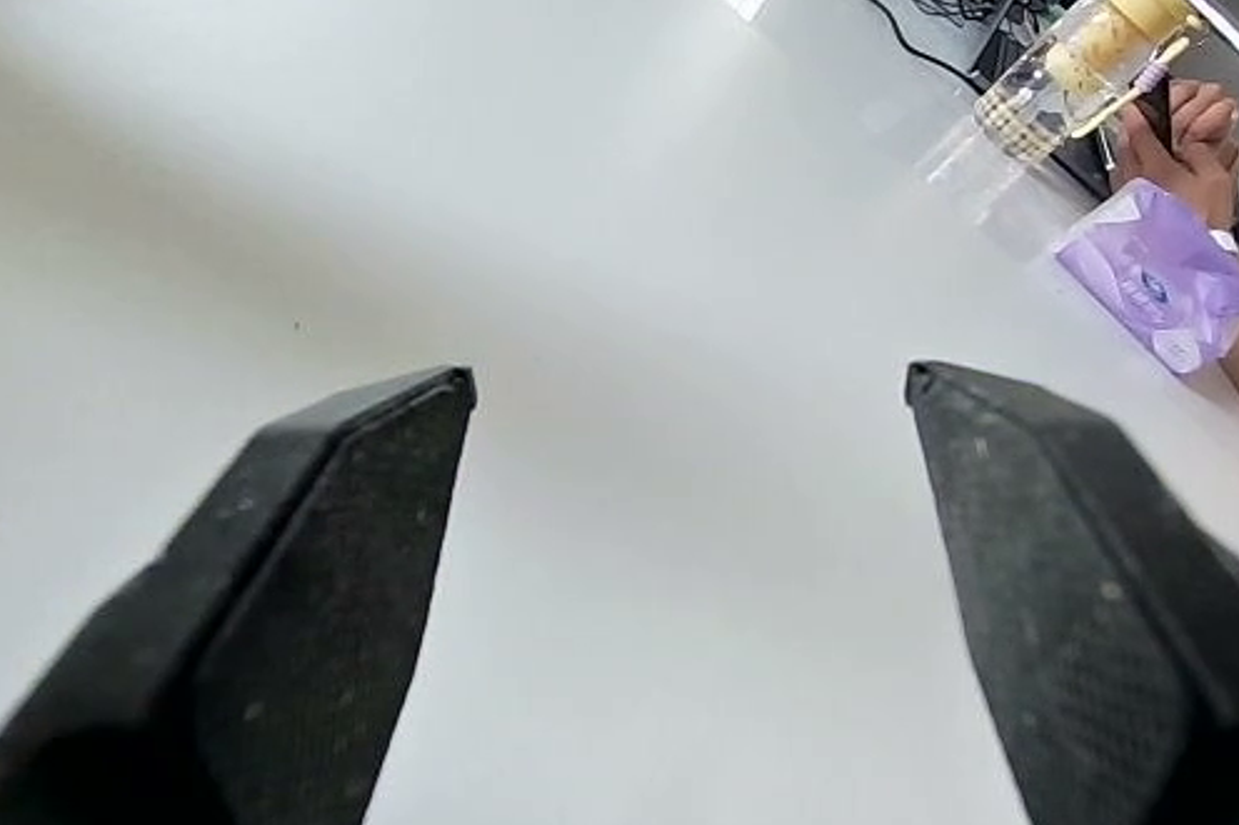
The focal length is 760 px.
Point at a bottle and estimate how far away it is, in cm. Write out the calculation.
Position in the image: (1072, 73)
Edge pixels: (1070, 10), (1133, 78)
Span in the image = √((1133 - 1070)² + (78 - 10)²) = 93 px
Real span ≈ 7.2 cm
Depth = focal length · real span / span in the image = 760 · 7.2 / 93 = 58.8 cm
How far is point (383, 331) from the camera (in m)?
0.177
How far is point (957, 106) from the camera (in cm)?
63.5
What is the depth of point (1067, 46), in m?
0.593
